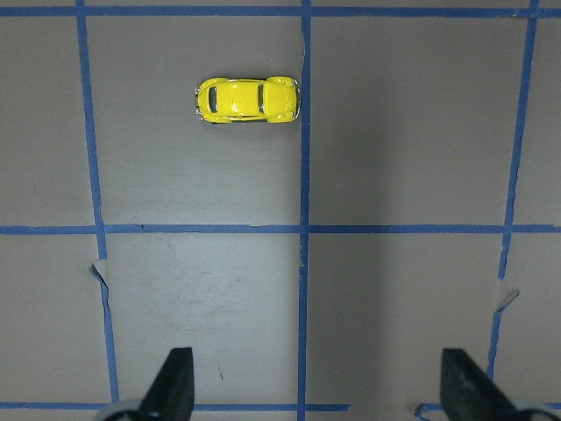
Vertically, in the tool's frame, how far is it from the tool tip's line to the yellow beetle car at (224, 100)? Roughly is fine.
144 mm up
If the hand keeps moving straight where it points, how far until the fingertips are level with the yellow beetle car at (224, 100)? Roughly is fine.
275 mm
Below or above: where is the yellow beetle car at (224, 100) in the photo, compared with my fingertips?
above
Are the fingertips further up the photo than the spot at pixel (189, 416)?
yes
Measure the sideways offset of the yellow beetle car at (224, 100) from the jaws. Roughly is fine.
73 mm left
